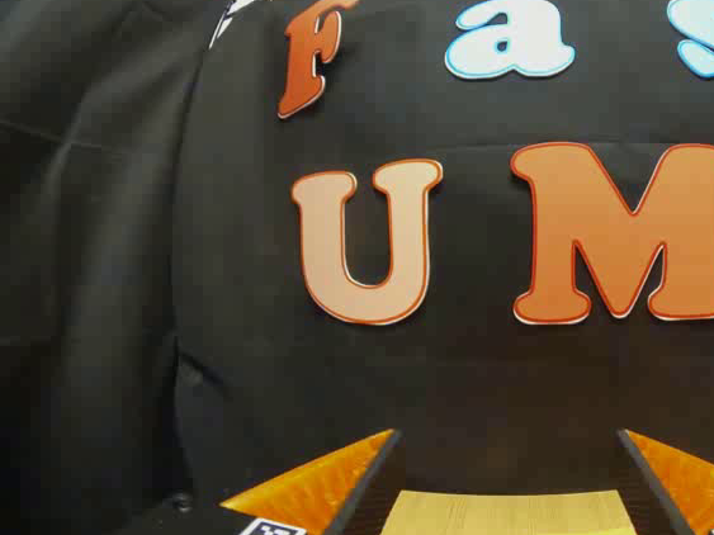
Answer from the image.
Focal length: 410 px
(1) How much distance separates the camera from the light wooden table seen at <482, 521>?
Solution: 57.0 cm
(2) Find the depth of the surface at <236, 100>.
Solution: 91.7 cm
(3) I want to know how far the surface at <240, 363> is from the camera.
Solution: 85.3 cm
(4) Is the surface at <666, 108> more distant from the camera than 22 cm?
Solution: yes
